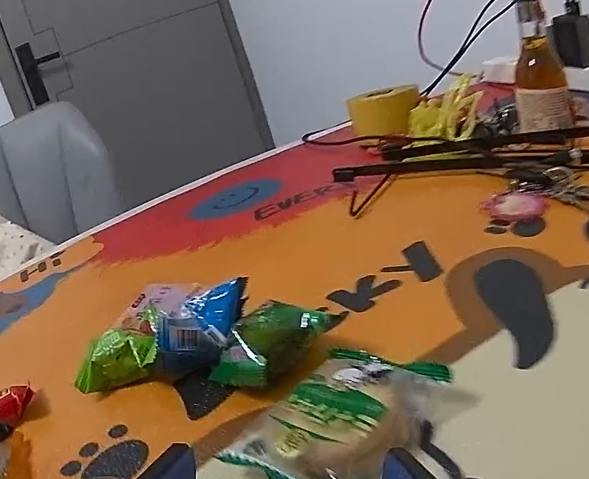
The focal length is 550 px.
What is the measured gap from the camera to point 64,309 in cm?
41.7

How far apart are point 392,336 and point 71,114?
100.3 centimetres

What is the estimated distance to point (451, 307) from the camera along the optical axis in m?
0.272

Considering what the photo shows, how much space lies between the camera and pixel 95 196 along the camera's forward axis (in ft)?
3.392

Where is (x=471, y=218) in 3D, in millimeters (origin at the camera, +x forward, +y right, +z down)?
(358, 118, -17)

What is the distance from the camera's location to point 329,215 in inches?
16.87

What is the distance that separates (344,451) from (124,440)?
0.123m

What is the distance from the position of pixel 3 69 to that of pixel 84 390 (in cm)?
181.8

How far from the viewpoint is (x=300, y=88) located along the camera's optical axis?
5.672 ft

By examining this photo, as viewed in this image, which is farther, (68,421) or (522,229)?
(522,229)

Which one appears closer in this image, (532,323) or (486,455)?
(486,455)

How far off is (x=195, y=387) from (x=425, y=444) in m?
0.125

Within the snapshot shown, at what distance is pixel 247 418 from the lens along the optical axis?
0.237 m

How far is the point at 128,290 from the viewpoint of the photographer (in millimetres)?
410

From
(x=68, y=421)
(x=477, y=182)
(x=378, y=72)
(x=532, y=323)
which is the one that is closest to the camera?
(x=532, y=323)

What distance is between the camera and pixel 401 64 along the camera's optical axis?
1180mm

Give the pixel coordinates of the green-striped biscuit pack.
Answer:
(335, 421)

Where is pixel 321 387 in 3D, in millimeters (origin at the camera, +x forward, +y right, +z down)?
(202, 10, 55)
